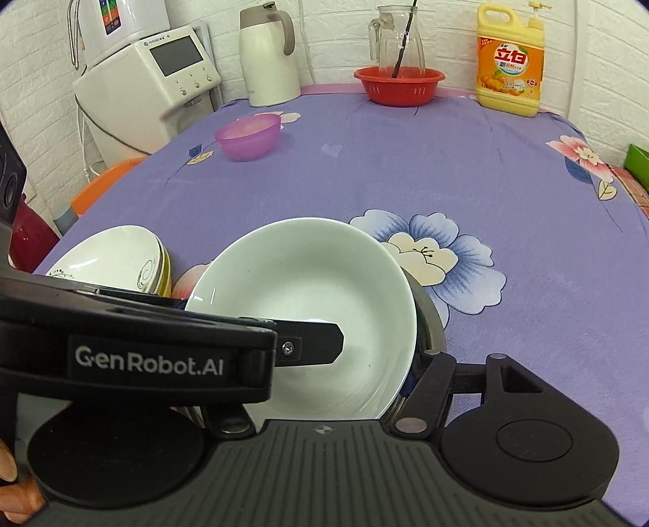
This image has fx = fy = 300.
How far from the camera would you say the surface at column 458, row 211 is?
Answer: 270 millimetres.
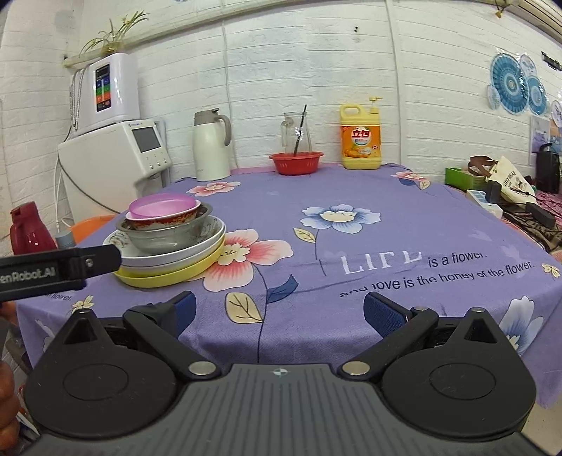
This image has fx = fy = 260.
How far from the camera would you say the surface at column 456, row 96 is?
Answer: 822 millimetres.
